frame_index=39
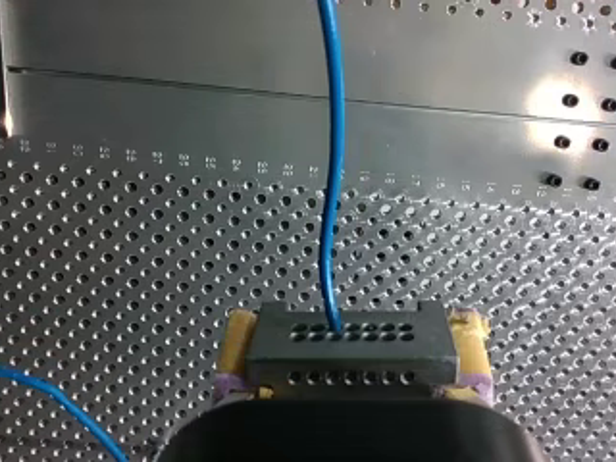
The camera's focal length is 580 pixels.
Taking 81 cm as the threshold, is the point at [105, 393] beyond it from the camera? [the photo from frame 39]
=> No.
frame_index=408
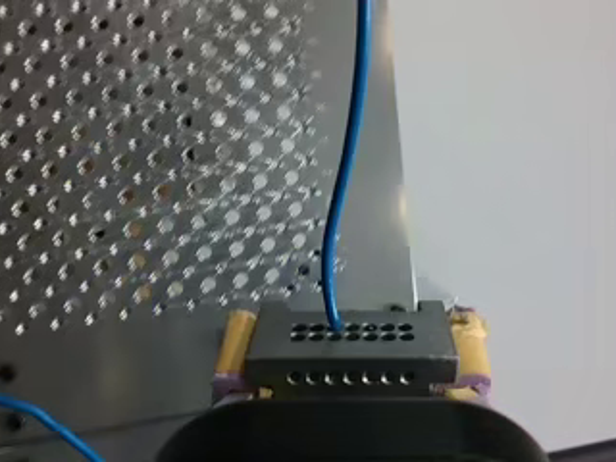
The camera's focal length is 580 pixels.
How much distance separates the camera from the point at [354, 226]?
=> 37.4 cm.
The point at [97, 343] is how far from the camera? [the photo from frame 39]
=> 50.2 cm.
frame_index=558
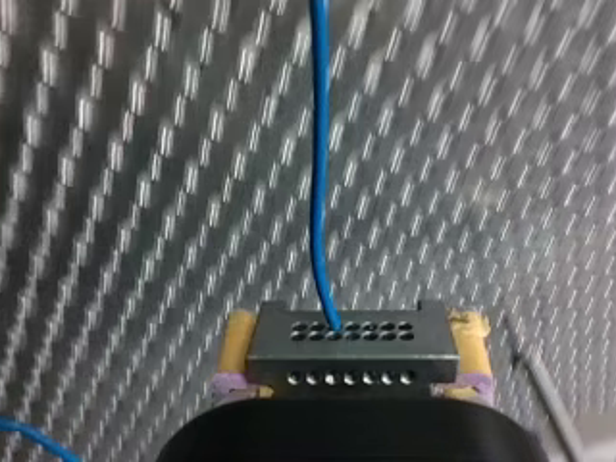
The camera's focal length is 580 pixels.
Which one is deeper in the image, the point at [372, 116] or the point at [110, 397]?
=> The point at [110, 397].
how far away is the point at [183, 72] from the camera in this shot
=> 19.8 cm.
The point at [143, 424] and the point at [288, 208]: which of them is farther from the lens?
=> The point at [143, 424].
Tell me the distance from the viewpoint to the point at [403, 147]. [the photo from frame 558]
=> 22.5 cm.
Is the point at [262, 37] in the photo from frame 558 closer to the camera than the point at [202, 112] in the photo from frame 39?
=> Yes.
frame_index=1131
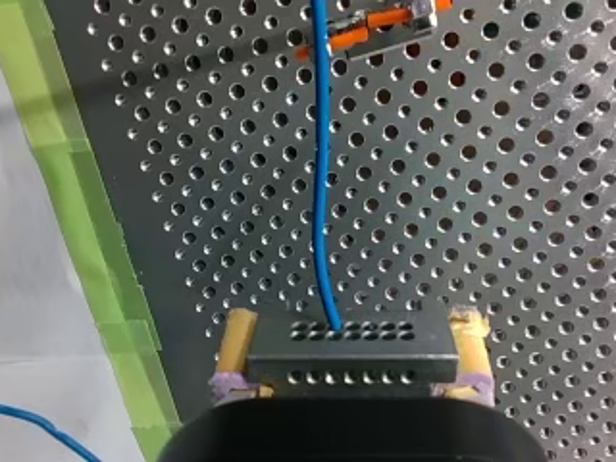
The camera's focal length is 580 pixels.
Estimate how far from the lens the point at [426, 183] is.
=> 33.1 cm.
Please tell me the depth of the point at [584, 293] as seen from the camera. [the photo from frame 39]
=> 46.8 cm.
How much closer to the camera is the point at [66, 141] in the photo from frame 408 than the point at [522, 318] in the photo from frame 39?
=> 12.2 cm.
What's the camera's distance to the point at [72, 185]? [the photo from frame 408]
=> 35.6 cm.
